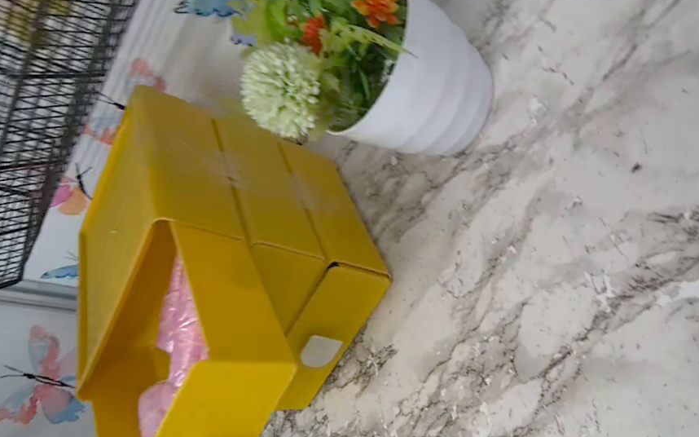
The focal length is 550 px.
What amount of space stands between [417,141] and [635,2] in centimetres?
18.8

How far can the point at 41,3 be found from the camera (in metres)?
0.554

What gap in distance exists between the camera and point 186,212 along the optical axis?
1.418ft

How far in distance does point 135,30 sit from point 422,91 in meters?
0.352

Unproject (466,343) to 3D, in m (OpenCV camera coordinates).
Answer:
(0.098, 0.096, 0.435)

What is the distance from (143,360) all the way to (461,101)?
1.171 feet

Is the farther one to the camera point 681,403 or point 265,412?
point 265,412

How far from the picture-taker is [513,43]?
469mm

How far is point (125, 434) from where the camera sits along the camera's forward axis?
1.552ft

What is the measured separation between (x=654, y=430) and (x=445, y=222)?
0.794 ft

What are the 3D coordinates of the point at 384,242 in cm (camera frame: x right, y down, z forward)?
(4.0, 2.4, 55.8)

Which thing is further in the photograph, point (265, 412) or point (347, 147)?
point (347, 147)

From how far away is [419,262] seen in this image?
0.507 m

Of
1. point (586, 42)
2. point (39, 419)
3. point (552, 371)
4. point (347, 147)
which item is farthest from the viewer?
point (39, 419)

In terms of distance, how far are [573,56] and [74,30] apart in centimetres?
46.1

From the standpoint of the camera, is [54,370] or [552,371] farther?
[54,370]

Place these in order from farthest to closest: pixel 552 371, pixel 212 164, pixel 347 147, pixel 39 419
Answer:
pixel 39 419, pixel 347 147, pixel 212 164, pixel 552 371

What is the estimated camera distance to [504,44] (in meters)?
0.479

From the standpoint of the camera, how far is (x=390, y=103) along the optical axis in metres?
0.410

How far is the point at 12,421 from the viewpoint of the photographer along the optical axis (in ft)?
2.854

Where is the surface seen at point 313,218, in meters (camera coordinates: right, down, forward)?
(-0.031, 0.001, 0.535)

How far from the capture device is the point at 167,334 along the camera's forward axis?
44.3 cm

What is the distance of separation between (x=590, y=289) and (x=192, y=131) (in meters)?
0.381
